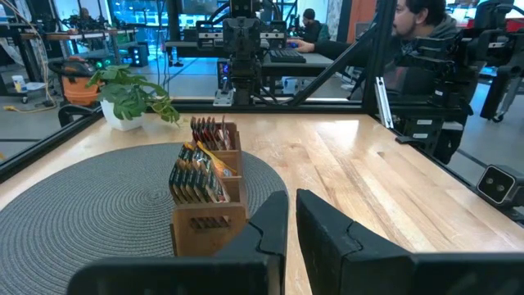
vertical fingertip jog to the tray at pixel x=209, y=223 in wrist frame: 10 cm down
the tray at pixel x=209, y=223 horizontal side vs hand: Left
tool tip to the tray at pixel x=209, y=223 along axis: 12 cm
